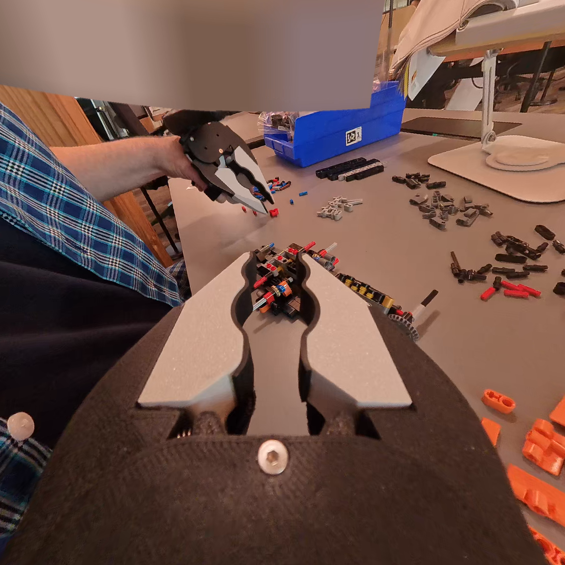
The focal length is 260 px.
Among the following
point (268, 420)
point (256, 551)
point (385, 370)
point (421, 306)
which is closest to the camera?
point (256, 551)

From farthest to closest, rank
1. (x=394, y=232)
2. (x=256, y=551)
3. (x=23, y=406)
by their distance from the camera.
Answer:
(x=394, y=232), (x=23, y=406), (x=256, y=551)

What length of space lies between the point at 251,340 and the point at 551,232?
12.77 inches

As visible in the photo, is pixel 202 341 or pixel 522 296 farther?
pixel 522 296

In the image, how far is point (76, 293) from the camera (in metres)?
0.196

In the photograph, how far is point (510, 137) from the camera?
1.526 ft

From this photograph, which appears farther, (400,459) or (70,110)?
(70,110)

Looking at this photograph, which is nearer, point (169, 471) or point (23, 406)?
point (169, 471)

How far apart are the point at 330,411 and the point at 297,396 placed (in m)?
0.139

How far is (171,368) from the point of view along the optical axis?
0.070 m

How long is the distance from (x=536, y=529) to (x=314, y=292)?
162 millimetres

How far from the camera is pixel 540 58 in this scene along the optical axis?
1.155 m

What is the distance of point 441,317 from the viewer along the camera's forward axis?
0.227 metres

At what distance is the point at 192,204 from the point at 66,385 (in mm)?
473

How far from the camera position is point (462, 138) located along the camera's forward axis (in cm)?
53.1

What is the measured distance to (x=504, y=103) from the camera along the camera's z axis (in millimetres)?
2724

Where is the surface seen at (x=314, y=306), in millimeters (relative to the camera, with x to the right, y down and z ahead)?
(12, 9, 96)

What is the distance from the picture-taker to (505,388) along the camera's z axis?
17.6 centimetres

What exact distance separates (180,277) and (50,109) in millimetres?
522

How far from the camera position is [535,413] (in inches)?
6.40

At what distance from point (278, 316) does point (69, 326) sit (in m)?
0.172

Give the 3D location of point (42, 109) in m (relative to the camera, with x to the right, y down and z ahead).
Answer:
(-0.516, -0.372, 0.535)

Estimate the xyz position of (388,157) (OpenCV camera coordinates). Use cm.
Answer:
(21.6, -25.5, 52.6)
